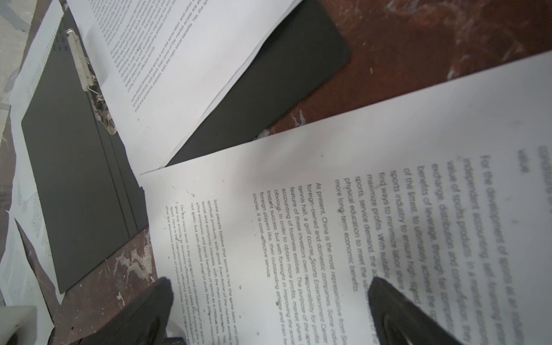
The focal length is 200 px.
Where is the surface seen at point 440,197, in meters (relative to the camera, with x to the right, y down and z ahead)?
(0.075, 0.011, 0.095)

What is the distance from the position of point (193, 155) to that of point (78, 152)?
0.722ft

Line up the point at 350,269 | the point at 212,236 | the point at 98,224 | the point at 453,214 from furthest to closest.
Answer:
the point at 98,224
the point at 212,236
the point at 350,269
the point at 453,214

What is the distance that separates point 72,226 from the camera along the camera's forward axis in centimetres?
27.5

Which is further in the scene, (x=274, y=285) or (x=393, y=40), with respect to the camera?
(x=274, y=285)

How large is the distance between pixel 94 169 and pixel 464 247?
1.130 ft

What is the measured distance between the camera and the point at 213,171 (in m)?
0.155

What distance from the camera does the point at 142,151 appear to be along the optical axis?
19.3 cm

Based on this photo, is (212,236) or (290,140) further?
(212,236)

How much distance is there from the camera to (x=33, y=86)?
13.05 inches

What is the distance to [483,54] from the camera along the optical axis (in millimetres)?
87

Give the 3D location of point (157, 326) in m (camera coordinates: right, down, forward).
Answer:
(-0.049, 0.060, 0.081)

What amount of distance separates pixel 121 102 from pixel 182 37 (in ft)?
0.342

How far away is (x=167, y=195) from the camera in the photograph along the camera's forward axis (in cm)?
18.0

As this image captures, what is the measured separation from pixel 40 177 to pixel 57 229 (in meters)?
0.103

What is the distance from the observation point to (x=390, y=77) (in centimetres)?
10.2

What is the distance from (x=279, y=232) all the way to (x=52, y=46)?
0.432 meters

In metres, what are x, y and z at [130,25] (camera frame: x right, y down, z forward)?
(-0.148, -0.140, 0.197)

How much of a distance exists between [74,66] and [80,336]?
358mm

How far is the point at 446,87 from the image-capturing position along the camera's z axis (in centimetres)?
9.2

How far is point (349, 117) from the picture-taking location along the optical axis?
4.36 inches

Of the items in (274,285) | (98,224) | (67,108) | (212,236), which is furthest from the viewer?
(67,108)

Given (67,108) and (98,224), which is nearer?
(98,224)
